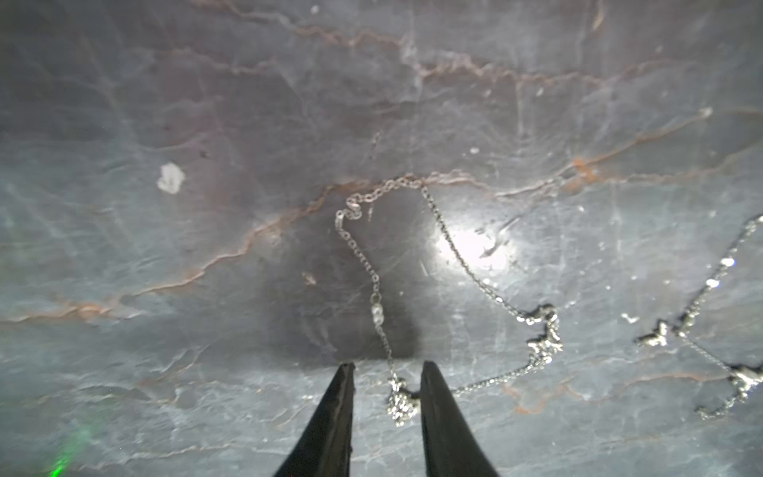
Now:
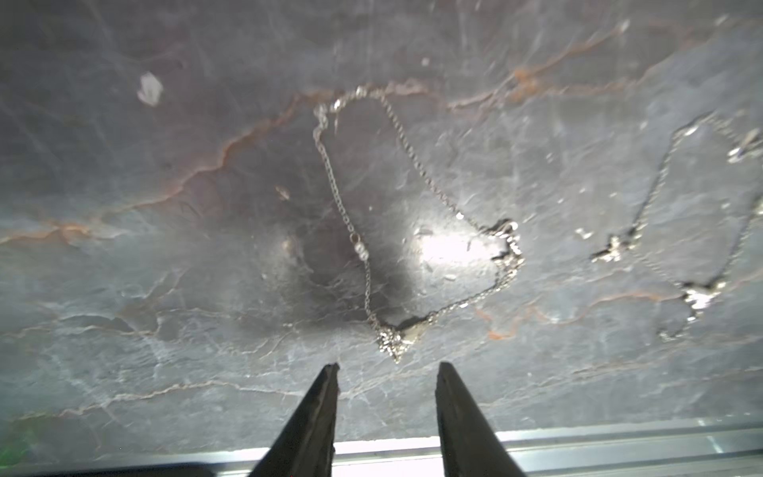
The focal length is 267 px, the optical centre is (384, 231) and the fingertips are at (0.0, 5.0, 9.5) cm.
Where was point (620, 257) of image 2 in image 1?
[666, 342]
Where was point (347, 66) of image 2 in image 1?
[387, 155]
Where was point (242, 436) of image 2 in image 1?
out of view
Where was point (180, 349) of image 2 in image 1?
[198, 416]
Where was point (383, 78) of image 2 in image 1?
[426, 167]
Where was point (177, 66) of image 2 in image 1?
[200, 155]
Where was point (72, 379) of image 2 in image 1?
[91, 439]
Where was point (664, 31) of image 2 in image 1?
[753, 117]
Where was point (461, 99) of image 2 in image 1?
[510, 188]
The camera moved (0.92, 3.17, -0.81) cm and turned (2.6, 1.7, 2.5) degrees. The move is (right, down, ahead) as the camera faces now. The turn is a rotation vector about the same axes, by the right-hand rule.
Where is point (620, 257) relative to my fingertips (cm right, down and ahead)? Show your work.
Match in image 1: (666, 342)
Lens distortion: small
Corrected for the turn = (666, 342) rotated by (-2.6, -1.7, -2.5) degrees = (659, 341)
Shift in y = 341 - 257 = 84 px
Pixels from centre = 341 - 231 = 110 px
Depth = (focal length * move down - pixels from centre * move ahead) / shift = (267 * 3.17 - 110 * (-0.81)) / 84 = (846.39 - (-89.1)) / 84 = 935.49 / 84 = 11.1 cm
Right of the camera = (x - centre x) * depth / focal length = (620 - 384) * 11.1 / 267 = 9.8 cm
Down from the camera = (y - centre y) * depth / focal length = (257 - 231) * 11.1 / 267 = 1.1 cm
Offset = (right, down, depth) - fingertips = (9.8, 1.1, 11.1) - (0.0, 5.0, 9.5) = (9.8, -3.9, 1.6) cm
If I closed now, would that point be between the fingertips? no
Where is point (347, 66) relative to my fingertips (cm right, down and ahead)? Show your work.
Match in image 1: (387, 155)
Lens distortion: small
Corrected for the turn = (387, 155) rotated by (-2.6, -1.7, -2.5) degrees = (376, 168)
Shift in y = 168 - 66 = 102 px
Pixels from centre = 168 - 231 = -63 px
Depth = (focal length * move down - pixels from centre * move ahead) / shift = (267 * 3.17 - (-63) * (-0.81)) / 102 = (846.39 - 51.03) / 102 = 795.36 / 102 = 7.8 cm
Right of the camera ≈ -1.1 cm
Down from the camera ≈ -4.5 cm
Offset = (right, down, depth) - fingertips = (-1.1, -4.5, 7.8) - (0.0, 5.0, 9.5) = (-1.1, -9.5, -1.7) cm
If I closed now, would that point be between the fingertips? no
